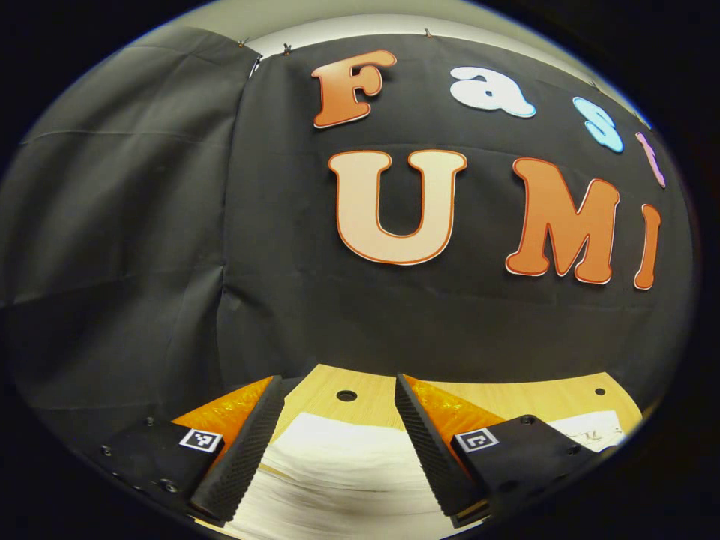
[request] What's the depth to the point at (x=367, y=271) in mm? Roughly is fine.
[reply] 591 millimeters.
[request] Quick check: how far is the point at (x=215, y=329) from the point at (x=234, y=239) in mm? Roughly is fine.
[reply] 299 millimeters.
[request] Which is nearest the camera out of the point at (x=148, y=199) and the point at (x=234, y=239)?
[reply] The point at (x=148, y=199).
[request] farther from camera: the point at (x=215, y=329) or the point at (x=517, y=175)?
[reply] The point at (x=215, y=329).
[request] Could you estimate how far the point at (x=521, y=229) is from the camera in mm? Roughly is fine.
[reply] 482 millimeters.
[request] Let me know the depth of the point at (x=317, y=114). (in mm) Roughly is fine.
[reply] 560 millimeters.
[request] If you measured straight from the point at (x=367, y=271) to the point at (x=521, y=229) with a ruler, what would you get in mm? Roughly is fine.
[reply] 411 millimeters.
